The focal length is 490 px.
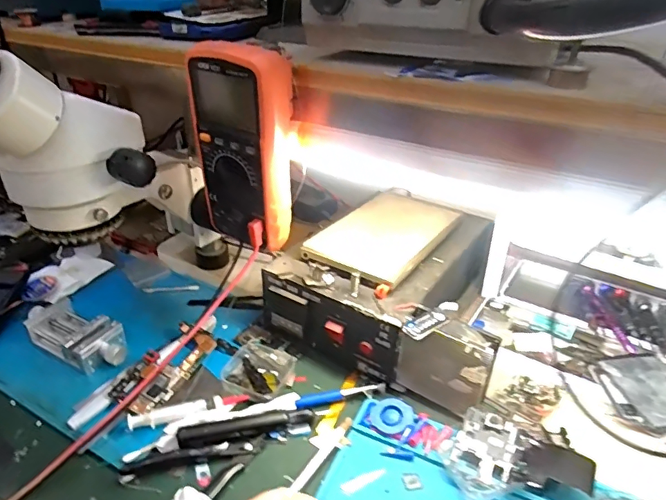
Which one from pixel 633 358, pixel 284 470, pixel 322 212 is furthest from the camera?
pixel 322 212

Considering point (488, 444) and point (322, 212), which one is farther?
point (322, 212)

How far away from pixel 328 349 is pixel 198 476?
17.9cm

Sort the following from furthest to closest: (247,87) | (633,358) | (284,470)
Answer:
(633,358) > (284,470) > (247,87)

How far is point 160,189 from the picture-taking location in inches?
20.03

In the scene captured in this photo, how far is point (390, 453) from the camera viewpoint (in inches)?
17.05

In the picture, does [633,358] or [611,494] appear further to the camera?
[633,358]

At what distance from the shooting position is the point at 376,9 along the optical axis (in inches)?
14.42

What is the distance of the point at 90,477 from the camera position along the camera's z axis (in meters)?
0.398

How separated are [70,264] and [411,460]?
1.739 ft

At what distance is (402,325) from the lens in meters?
0.452

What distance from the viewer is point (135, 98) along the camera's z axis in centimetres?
100.8

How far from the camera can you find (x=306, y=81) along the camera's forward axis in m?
0.413

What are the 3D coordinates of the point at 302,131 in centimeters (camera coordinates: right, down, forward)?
(-2.7, -10.4, 43.1)

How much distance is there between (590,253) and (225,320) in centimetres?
42.2

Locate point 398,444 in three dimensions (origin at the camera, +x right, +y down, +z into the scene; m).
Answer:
(0.056, 0.171, 0.438)

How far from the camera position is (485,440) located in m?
0.428

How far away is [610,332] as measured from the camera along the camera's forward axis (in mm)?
563

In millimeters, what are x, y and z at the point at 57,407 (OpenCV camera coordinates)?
(-271, 155, 461)

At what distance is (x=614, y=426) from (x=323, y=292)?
0.294m

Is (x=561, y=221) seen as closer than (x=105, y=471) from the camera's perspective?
No

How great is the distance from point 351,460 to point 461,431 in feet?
0.323

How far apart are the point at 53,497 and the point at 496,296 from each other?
1.677 feet
